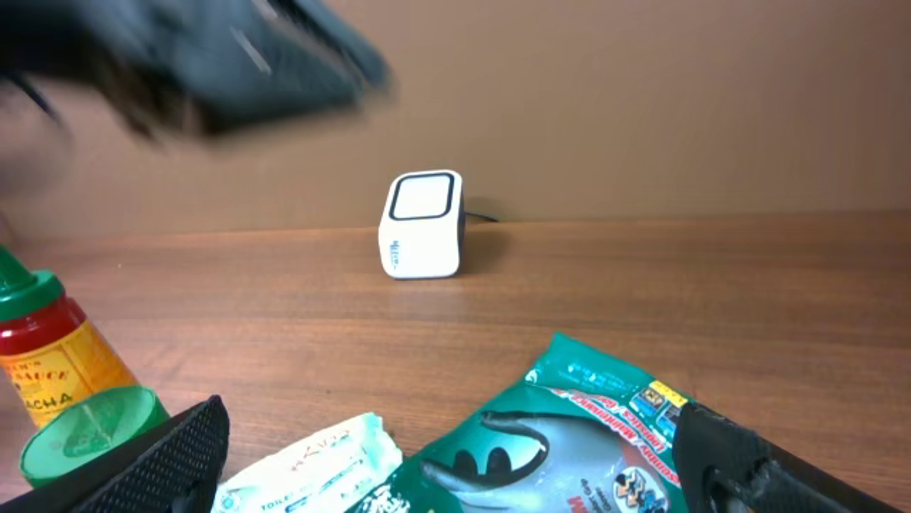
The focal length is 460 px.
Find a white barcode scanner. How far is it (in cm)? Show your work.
Position in the image: (422, 225)
Edge pixels: (380, 224), (464, 224)
Span in the image = 464 - 380 = 84 px
Physical span: about 9.4 cm
Distance = focal length * physical span / span in the image = 460 * 9.4 / 84 = 51.5 cm
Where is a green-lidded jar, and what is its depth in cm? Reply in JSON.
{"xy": [121, 412], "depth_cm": 25.9}
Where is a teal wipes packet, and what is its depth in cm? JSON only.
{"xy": [561, 449], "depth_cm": 26.4}
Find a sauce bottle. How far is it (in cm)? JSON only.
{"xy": [61, 364], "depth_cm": 27.1}
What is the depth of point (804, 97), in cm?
48.4
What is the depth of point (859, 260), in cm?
44.0
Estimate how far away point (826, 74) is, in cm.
47.1
